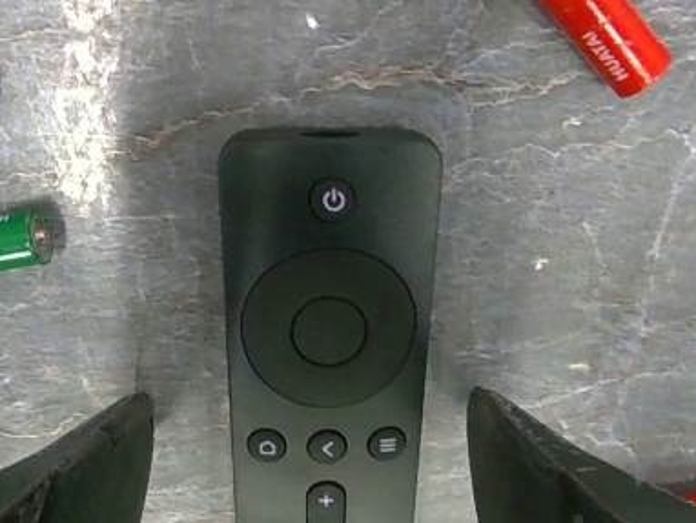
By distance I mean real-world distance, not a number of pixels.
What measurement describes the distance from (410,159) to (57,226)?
0.220 feet

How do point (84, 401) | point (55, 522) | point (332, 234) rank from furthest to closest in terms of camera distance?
point (84, 401) → point (332, 234) → point (55, 522)

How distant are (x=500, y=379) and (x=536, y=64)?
0.063m

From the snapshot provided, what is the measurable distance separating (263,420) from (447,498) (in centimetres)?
5.3

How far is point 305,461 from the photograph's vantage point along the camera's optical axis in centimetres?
14.0

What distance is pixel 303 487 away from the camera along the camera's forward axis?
0.142 meters

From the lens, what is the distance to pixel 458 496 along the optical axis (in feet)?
0.530

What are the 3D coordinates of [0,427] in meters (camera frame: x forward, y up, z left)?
(0.147, -0.035, 0.074)

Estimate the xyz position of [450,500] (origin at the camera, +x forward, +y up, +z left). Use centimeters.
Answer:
(16.2, -5.5, -2.4)

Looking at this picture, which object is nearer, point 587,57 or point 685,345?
point 587,57

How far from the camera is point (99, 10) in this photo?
0.121m

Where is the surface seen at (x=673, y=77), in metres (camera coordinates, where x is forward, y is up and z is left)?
(0.132, 0.033, -0.058)

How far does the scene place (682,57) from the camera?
5.18 inches

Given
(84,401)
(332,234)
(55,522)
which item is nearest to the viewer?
(55,522)

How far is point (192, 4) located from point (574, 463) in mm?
95

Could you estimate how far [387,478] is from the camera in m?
0.143

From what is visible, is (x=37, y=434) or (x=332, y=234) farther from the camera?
(x=37, y=434)

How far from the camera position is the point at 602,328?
0.490 feet

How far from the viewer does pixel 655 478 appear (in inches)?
6.45

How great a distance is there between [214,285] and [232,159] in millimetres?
30

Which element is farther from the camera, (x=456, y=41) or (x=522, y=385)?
(x=522, y=385)

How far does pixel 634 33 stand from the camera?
120mm

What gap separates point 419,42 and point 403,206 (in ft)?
0.094
